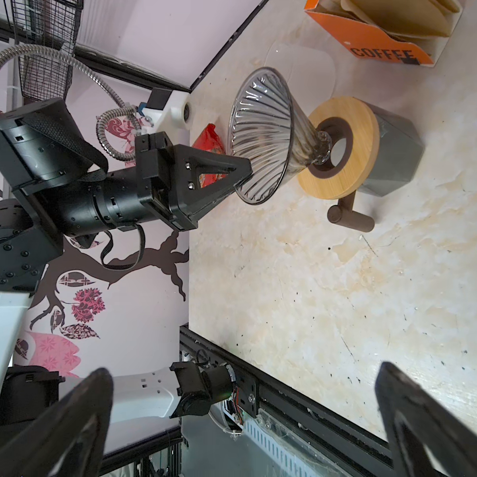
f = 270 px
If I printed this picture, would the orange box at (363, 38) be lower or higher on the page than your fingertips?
Higher
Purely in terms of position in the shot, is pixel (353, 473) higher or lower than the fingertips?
Lower
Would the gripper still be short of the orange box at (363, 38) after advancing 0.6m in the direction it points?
No
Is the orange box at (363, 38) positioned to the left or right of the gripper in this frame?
Right
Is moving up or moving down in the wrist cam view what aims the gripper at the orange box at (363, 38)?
Up
